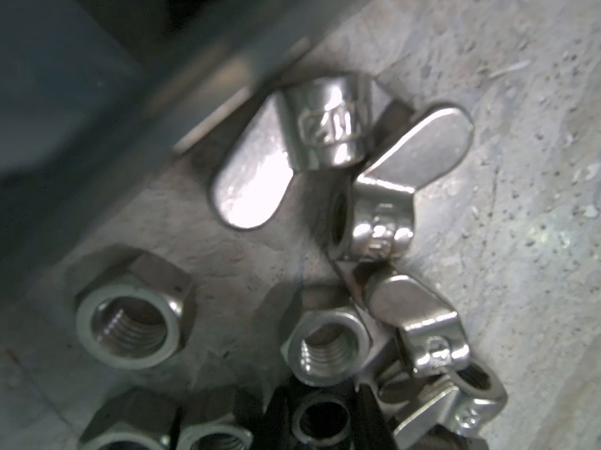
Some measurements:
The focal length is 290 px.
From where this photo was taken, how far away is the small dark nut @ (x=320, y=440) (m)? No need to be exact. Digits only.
0.07
